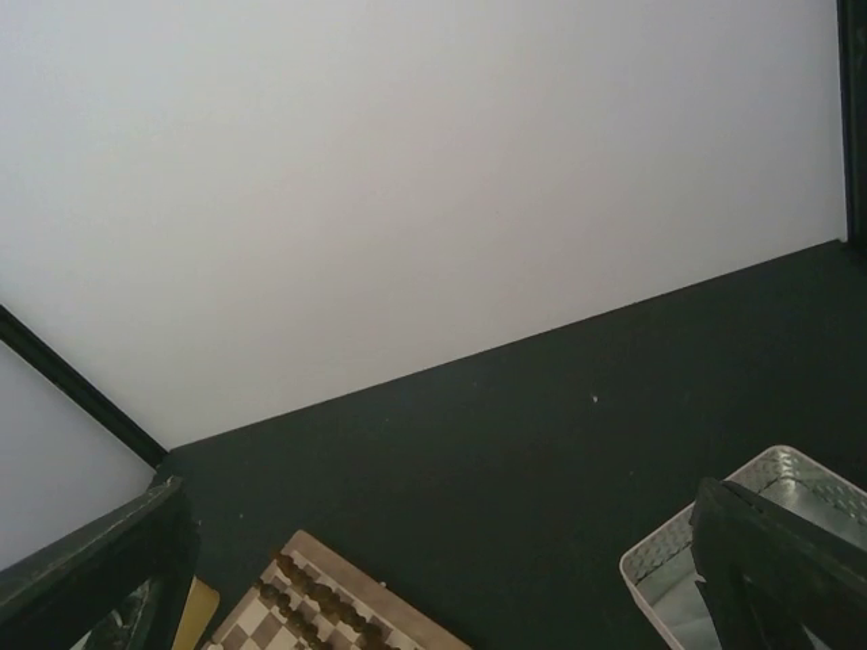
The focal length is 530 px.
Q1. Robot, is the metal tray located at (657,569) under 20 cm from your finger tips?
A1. No.

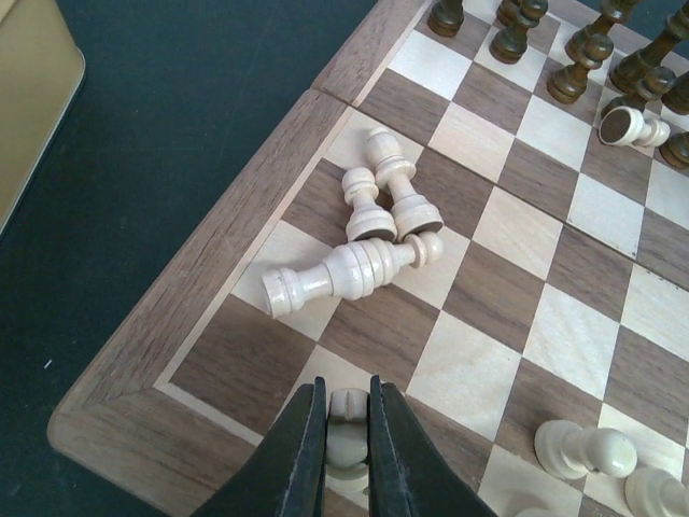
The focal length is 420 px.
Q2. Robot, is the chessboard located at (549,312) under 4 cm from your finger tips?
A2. No.

